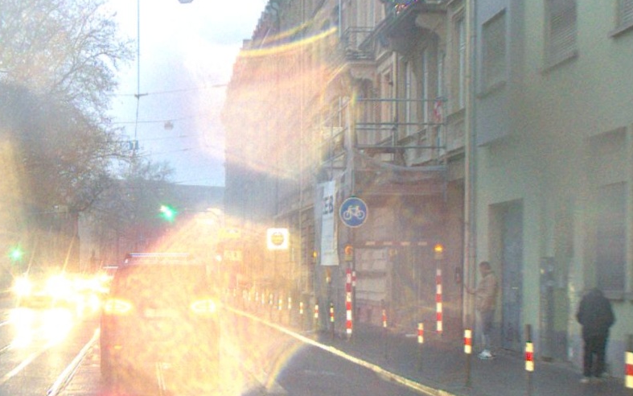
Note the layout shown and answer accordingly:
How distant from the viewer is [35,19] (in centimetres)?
5831

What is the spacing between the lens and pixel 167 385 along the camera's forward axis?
1861 centimetres

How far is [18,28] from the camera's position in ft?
197

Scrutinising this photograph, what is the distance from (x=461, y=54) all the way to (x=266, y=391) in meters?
13.8

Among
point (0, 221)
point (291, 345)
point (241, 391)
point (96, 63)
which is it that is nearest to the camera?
point (241, 391)

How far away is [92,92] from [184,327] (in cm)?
2678

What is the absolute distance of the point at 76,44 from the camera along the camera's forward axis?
44.0 metres

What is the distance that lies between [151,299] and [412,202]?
1563cm

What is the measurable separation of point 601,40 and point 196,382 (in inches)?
322

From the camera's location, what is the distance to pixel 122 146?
44480 millimetres

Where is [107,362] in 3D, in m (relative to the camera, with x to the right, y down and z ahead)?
(-3.02, 2.26, 18.52)

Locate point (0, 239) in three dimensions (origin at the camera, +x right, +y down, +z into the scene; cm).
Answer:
(-1796, 219, 7256)

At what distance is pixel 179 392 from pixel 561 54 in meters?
9.10

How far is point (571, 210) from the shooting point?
23138 millimetres

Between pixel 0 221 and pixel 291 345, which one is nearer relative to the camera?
pixel 291 345

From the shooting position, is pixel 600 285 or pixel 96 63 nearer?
pixel 600 285

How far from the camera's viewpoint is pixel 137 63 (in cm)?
4437

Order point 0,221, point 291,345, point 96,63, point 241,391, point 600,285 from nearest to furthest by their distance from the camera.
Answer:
point 241,391, point 600,285, point 291,345, point 96,63, point 0,221

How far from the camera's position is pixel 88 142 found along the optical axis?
4427 cm

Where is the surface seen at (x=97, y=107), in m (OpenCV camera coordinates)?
(-7.50, -2.98, 44.22)

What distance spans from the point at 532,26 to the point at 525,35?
0.26 m

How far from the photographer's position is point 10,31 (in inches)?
2346
